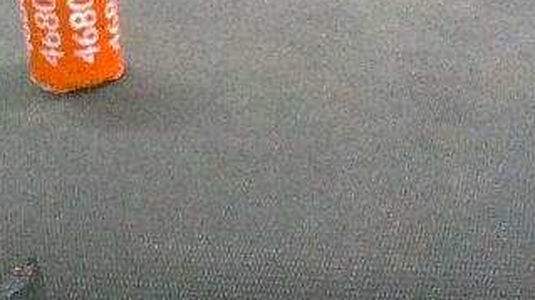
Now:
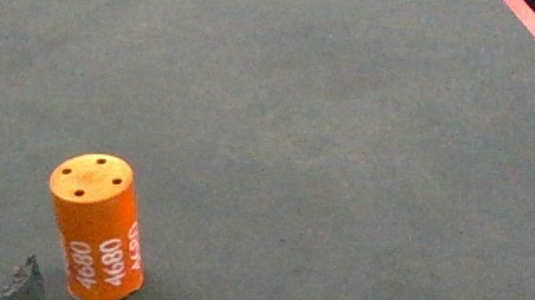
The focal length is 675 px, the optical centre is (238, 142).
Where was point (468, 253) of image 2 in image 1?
[513, 56]
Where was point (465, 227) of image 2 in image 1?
[506, 36]
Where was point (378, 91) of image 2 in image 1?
out of view
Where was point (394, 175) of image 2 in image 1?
[419, 0]
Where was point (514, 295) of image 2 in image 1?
out of view
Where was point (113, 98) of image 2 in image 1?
out of view
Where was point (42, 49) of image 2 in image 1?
out of view
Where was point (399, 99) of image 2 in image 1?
out of view
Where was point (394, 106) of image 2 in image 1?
out of view
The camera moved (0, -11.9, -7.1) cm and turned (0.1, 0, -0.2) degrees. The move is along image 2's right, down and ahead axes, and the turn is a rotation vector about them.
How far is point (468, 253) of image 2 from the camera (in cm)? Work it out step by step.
In image 1: (513, 56)
Lens distortion: small
Corrected for the turn = (513, 56) rotated by (-0.1, 0, 0.2) degrees = (513, 58)
Disparity in y = 58 - 253 = -195 px
Pixels from centre = 58 - 142 = -84 px
Depth = (focal length * move down - pixels from centre * move ahead) / disparity = (675 * (-11.9) - (-84) * (-7.1)) / (-195) = (-8032.5 - 596.4) / (-195) = -8628.9 / (-195) = 44.3 cm
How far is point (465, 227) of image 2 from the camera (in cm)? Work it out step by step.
In image 1: (506, 36)
Lens distortion: small
Corrected for the turn = (506, 36) rotated by (-0.1, 0, 0.2) degrees = (506, 38)
Disparity in y = 38 - 227 = -189 px
Pixels from centre = 38 - 142 = -104 px
Depth = (focal length * move down - pixels from centre * move ahead) / disparity = (675 * (-11.9) - (-104) * (-7.1)) / (-189) = (-8032.5 - 738.4) / (-189) = -8770.9 / (-189) = 46.4 cm
